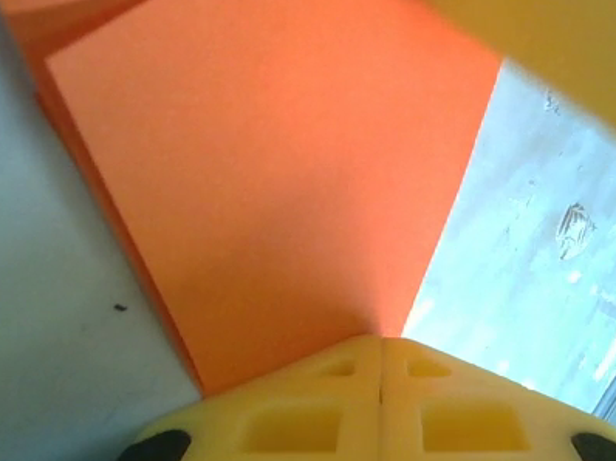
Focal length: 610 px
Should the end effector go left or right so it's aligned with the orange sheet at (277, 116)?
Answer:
To line up with the orange sheet at (277, 116), the gripper must shift left.
